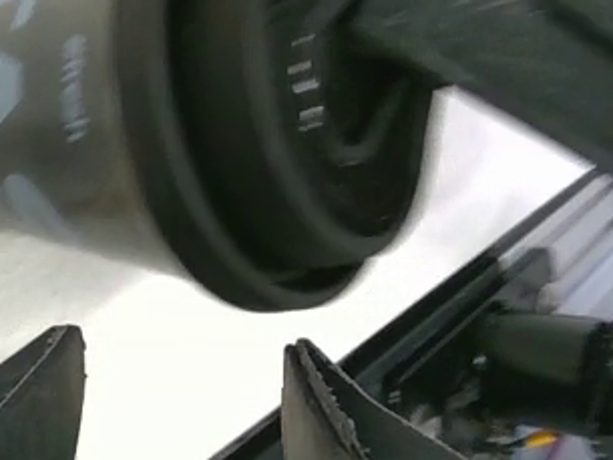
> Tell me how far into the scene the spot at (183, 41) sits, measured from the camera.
131 millimeters
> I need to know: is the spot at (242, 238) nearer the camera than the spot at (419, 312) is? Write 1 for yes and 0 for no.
1
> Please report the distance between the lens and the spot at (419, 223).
393 millimeters
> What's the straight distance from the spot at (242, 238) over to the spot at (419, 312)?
270 millimeters
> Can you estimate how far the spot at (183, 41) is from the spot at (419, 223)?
274 millimeters
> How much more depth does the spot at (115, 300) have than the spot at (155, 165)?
120 millimeters
